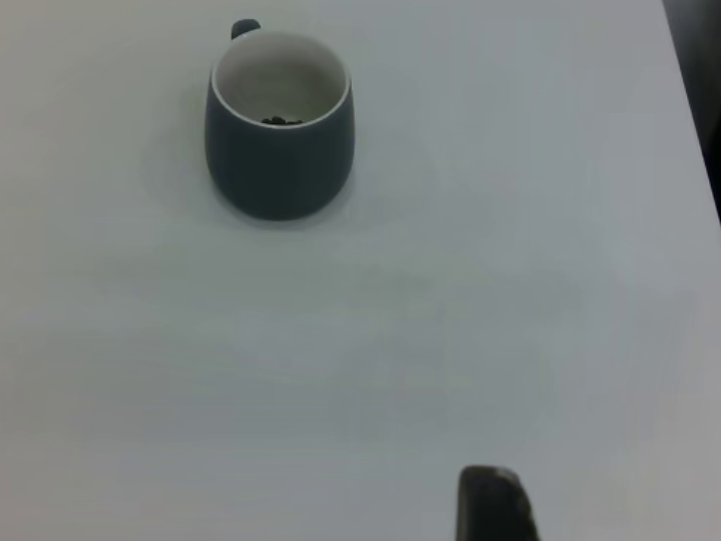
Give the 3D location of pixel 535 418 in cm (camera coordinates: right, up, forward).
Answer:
(9.4, -8.0, 48.6)

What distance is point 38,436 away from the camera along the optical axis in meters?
0.467

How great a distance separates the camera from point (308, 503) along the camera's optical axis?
17.97 inches

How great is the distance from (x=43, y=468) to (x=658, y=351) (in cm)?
34.0

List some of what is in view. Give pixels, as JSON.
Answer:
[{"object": "cup", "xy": [280, 123]}]

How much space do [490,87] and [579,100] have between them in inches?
2.30

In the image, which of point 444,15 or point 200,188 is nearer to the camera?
point 200,188

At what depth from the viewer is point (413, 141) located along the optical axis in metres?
0.574

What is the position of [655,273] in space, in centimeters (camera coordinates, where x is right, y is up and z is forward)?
(17.3, -0.2, 53.4)

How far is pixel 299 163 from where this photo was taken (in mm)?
511

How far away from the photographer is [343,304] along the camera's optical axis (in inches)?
20.23

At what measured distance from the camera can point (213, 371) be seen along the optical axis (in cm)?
49.0

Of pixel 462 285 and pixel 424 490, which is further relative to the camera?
pixel 462 285

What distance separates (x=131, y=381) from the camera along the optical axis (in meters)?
0.485

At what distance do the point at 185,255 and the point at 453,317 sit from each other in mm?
162

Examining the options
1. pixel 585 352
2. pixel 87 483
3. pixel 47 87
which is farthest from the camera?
pixel 47 87

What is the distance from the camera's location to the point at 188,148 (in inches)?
22.16

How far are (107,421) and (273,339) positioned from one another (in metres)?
0.100
